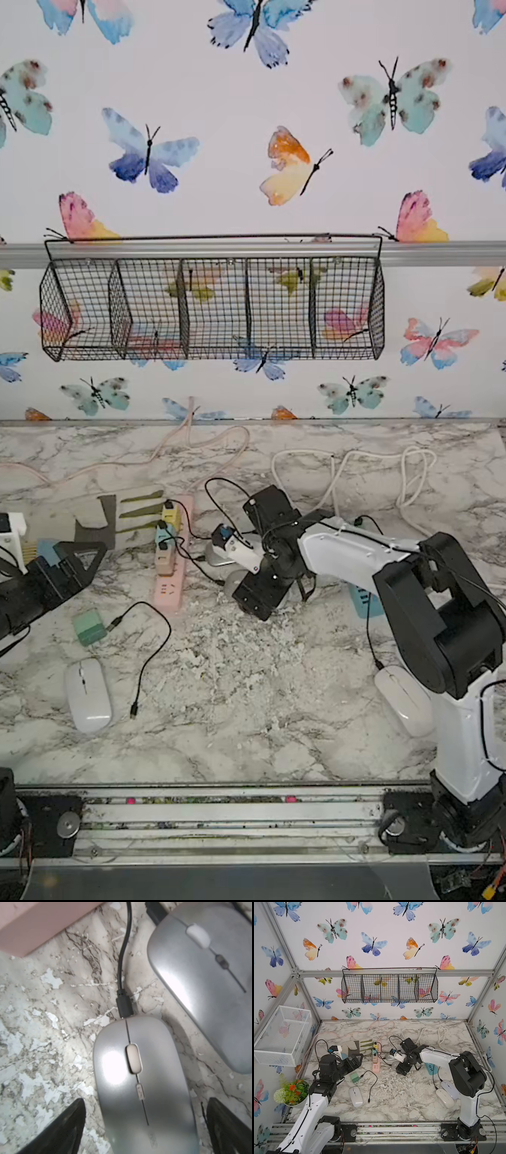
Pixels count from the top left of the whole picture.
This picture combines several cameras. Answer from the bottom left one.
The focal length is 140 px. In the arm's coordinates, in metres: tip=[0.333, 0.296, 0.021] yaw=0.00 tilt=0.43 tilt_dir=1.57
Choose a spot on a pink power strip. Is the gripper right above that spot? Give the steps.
Pink power strip: at (26, 921)
Where the gripper would land: (143, 1097)
Gap right in the image: about -0.068 m
Gap up in the image: about 0.108 m
Image right, in the arm's axes = (cos(yaw), sin(yaw)) = (cos(0.00), sin(0.00)) = (1.000, 0.000)
Image up, in the arm's axes = (-sin(yaw), cos(yaw)) = (0.000, 1.000)
Move = gap right * image right + gap up * image up = -0.068 * (1.000, 0.000) + 0.108 * (0.000, 1.000) = (-0.068, 0.108) m
Goal = tip + move = (0.333, 0.296) + (-0.068, 0.108) = (0.265, 0.404) m
Length of the move = sqrt((-0.068)^2 + 0.108^2) = 0.128 m
Lined up (within 0.02 m)? 0.128 >= 0.02, so no
